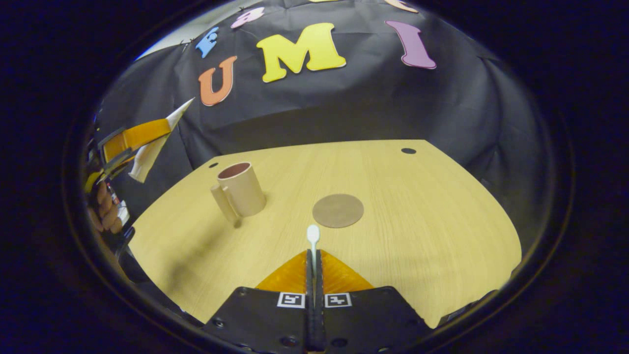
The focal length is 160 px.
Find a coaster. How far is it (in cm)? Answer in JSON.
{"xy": [338, 210], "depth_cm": 28.0}
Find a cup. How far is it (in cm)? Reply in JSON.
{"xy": [242, 190], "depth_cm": 27.0}
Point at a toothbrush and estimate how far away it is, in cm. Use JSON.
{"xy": [313, 241], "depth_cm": 14.2}
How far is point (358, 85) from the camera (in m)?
0.46
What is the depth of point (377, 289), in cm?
6.8
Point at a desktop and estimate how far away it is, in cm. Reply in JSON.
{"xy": [418, 221], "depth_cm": 21.5}
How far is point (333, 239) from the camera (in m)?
0.22
